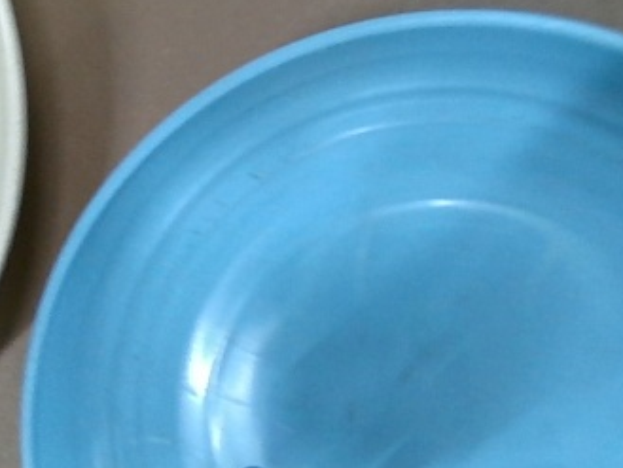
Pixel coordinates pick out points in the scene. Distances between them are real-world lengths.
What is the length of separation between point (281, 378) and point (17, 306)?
7.4 cm

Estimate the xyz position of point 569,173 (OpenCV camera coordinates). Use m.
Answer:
(0.060, -0.014, 0.170)

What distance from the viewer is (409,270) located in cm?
17.9

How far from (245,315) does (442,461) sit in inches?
2.45

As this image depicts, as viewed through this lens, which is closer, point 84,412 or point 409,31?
point 409,31

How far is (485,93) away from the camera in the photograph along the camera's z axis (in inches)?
6.52

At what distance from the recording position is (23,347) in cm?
19.8

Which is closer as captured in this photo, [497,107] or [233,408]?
[497,107]

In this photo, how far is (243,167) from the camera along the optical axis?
6.83 inches

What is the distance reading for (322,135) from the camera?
173mm

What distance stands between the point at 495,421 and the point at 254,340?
2.50 inches

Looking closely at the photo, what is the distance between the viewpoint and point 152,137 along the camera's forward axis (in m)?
0.156

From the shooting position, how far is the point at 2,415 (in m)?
0.201

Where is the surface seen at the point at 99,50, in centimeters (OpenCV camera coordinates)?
(-5.3, -4.6, 18.6)

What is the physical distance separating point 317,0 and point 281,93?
0.031 meters

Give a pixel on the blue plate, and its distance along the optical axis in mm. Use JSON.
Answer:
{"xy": [468, 243], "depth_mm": 177}

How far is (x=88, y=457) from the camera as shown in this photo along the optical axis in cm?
18.0
